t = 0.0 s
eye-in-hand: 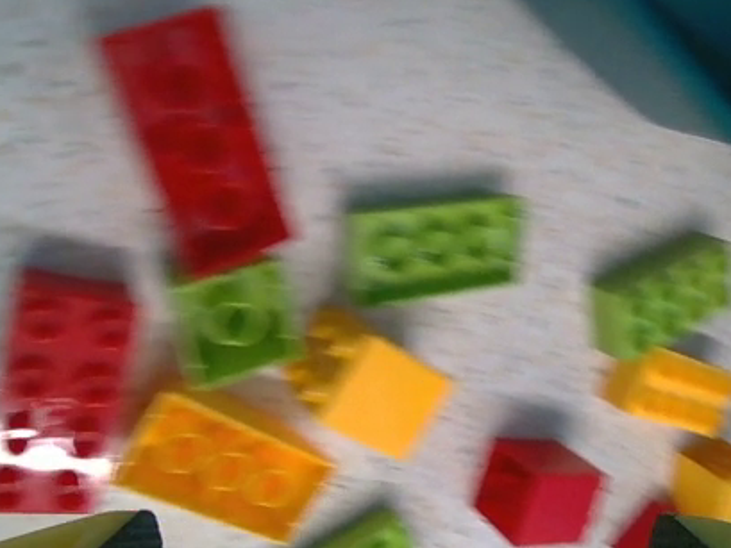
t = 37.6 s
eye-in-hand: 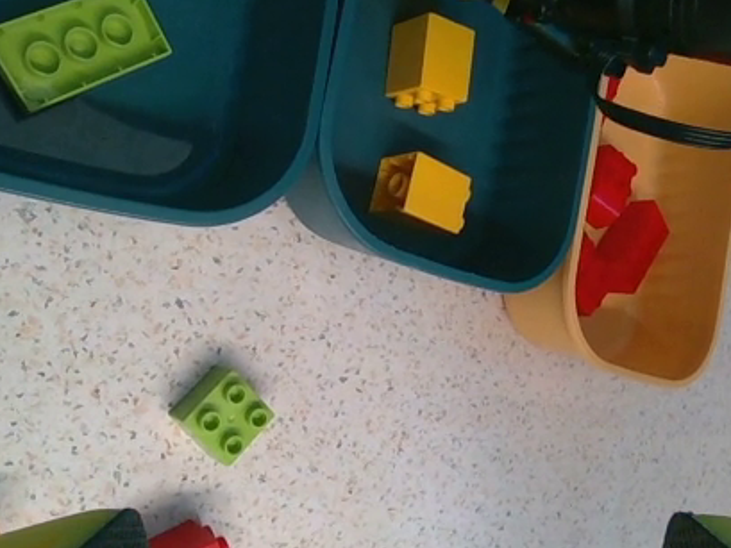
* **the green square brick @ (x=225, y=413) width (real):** 36 mm.
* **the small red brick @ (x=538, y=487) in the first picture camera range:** 261 mm.
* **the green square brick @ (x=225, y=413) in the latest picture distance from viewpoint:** 308 mm.
